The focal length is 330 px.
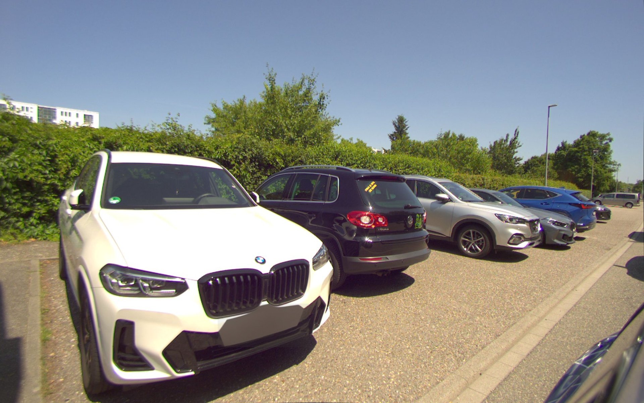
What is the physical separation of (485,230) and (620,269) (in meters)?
2.56

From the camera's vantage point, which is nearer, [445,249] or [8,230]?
[8,230]

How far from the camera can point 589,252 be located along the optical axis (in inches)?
321

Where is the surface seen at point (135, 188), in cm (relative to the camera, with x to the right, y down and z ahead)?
(-225, -11, 411)

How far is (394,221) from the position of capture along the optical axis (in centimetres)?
428

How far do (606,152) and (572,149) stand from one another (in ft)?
20.2

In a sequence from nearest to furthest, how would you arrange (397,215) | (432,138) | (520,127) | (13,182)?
(397,215), (13,182), (432,138), (520,127)

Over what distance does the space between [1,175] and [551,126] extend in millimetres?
34135

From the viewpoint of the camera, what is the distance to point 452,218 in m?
7.32

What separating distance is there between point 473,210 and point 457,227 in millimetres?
502

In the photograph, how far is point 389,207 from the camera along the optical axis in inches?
172

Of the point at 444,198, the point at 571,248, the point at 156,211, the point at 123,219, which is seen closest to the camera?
the point at 123,219

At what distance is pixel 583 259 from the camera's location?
723 centimetres

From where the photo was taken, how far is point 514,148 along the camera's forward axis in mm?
30609

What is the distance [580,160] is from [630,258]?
85.4 metres

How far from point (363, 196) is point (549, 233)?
22.5 ft

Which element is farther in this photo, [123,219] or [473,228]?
[473,228]

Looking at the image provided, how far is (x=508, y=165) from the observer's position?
102 feet

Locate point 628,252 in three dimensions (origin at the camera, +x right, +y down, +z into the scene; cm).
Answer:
(801, 136, 859)

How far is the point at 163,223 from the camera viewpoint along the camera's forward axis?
2.51m

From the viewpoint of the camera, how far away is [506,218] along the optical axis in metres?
6.65

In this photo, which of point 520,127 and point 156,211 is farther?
point 520,127

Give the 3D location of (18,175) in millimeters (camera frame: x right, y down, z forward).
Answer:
(-5282, -373, 5871)
